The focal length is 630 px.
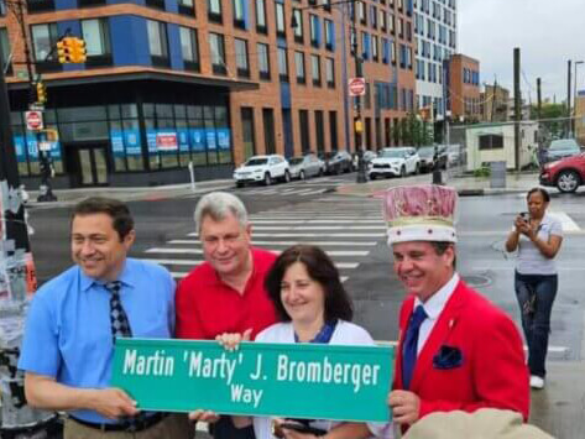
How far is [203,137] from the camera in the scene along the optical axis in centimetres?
3697

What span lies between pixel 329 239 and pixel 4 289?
1112cm

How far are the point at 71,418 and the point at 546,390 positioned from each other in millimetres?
4157

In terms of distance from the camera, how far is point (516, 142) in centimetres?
2780

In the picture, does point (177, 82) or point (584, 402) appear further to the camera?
point (177, 82)

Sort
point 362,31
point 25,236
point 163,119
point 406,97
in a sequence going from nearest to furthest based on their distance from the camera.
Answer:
point 25,236 < point 163,119 < point 362,31 < point 406,97

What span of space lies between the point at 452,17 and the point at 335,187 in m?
35.1

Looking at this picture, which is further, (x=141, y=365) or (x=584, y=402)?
(x=584, y=402)

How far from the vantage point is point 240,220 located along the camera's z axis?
287cm

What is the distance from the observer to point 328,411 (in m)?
2.39

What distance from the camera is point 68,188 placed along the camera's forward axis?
34229mm

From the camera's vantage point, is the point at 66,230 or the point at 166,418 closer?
the point at 166,418

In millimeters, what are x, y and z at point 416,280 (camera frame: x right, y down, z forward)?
(459, 225, 2343)

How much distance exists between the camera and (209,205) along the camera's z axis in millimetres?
2894

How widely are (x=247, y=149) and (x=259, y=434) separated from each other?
39.5 meters

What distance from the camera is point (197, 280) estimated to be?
2.92 m

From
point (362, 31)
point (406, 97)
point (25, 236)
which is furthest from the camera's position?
point (406, 97)

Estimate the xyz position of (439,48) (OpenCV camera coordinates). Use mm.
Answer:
(16957, -19685, 73075)

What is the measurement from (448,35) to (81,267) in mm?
72266

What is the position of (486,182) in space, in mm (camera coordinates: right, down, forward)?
(7767, -1484, 25370)

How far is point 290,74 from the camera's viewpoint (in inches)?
1825

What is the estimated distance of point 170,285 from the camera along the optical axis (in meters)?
2.97

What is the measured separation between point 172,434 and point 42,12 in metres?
33.5
